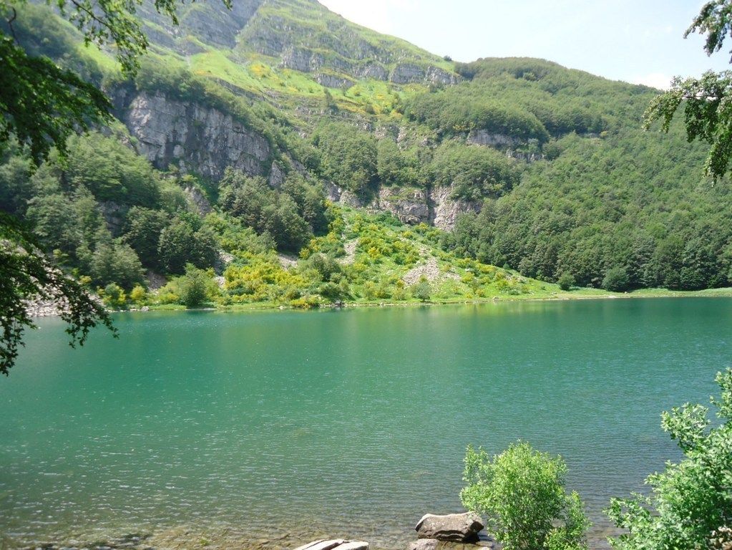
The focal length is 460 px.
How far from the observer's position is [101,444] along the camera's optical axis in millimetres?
22312

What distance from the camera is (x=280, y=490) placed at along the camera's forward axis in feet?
56.4

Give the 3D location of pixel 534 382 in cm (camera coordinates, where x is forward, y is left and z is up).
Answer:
(3341, -1235, -788)

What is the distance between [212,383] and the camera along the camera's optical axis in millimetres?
35250

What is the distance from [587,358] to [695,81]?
3516 centimetres

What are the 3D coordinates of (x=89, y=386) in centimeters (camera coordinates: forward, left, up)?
(3422, 2075, -834)

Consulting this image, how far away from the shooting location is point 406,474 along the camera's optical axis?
60.0 feet

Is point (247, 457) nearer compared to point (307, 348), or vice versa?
point (247, 457)

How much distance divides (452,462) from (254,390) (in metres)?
18.0

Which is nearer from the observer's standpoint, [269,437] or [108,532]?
[108,532]

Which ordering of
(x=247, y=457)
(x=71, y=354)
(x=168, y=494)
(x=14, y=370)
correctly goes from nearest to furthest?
1. (x=168, y=494)
2. (x=247, y=457)
3. (x=14, y=370)
4. (x=71, y=354)

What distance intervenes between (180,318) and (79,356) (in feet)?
114

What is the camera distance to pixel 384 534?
13898 millimetres

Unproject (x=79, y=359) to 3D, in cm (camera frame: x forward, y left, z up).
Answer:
(4412, 2765, -819)

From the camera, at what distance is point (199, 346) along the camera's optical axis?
5188 centimetres

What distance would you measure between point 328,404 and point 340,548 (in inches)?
687

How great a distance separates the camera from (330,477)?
18.2 metres

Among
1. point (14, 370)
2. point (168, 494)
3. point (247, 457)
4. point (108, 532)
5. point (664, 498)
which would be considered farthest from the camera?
point (14, 370)

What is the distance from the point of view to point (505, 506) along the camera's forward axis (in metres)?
11.2

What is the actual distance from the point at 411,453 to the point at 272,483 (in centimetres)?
639

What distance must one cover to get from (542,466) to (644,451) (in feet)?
39.2

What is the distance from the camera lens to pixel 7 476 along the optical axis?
18.3m

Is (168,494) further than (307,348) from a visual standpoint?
No
